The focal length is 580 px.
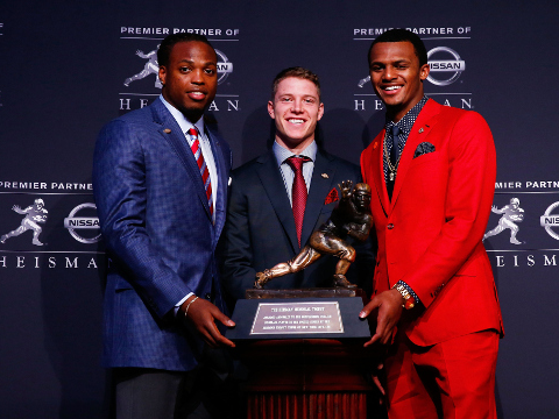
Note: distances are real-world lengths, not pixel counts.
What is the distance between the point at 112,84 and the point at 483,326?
244 centimetres

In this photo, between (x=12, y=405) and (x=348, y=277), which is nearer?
(x=348, y=277)

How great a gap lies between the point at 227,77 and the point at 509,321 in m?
2.14

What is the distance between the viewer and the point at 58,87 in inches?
134

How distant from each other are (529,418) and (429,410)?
1303 millimetres

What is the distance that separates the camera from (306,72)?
2.86m

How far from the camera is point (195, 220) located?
7.35 ft

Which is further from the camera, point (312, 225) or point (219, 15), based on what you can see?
point (219, 15)

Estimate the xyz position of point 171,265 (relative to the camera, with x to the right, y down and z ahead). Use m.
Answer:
(-0.40, 0.21, 2.17)

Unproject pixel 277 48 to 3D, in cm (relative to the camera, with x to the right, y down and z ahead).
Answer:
(-1, -95, 342)

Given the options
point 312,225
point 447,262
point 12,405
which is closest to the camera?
point 447,262

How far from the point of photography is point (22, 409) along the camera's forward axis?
3260 mm

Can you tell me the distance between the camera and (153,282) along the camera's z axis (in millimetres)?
2041

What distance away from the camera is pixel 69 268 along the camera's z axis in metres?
3.34

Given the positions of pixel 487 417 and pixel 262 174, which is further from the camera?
pixel 262 174

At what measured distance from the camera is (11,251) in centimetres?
332

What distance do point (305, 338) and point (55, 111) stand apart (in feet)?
7.61

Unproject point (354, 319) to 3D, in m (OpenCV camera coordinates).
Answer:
(0.24, 0.35, 1.87)

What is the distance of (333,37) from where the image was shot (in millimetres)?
3416

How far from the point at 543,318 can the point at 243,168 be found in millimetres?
1889

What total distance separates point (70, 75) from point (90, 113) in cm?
25

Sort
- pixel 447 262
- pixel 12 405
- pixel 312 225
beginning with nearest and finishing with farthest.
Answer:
1. pixel 447 262
2. pixel 312 225
3. pixel 12 405

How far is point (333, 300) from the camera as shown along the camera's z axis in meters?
1.96
